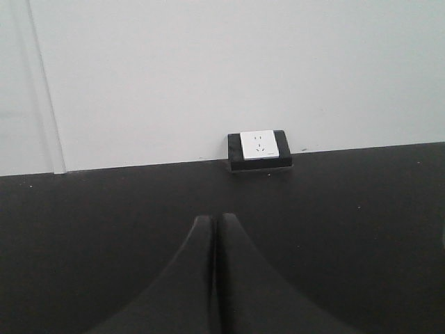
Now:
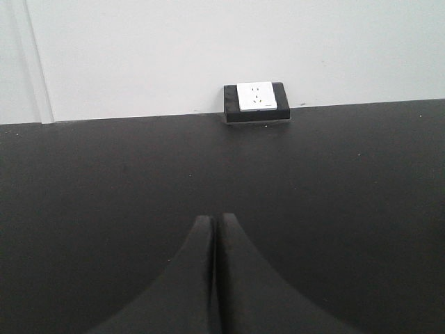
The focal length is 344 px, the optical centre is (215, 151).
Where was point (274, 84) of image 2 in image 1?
[275, 132]
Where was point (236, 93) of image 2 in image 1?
[240, 142]
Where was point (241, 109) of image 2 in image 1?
[245, 158]
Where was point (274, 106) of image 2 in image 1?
[277, 155]
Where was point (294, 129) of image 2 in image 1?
[296, 178]
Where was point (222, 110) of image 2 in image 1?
[226, 158]
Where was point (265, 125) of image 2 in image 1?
[269, 174]
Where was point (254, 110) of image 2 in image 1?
[257, 158]
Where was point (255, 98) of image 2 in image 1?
[258, 147]
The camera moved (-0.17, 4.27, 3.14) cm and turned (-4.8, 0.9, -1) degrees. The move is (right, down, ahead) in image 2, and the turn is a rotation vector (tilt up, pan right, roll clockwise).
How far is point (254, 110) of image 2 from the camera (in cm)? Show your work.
In image 1: (257, 158)
Lens distortion: small
Without the rotation = (257, 158) rotated by (4.8, -0.9, 1) degrees = (252, 130)
Shift in y = 130 - 110 = 20 px
Pixels from centre = 130 - 151 = -21 px
Depth = (focal length * move down - pixels from centre * move ahead) / shift = (344 * 4.27 - (-21) * 3.14) / 20 = (1468.88 - (-65.94)) / 20 = 1534.82 / 20 = 76.7 cm
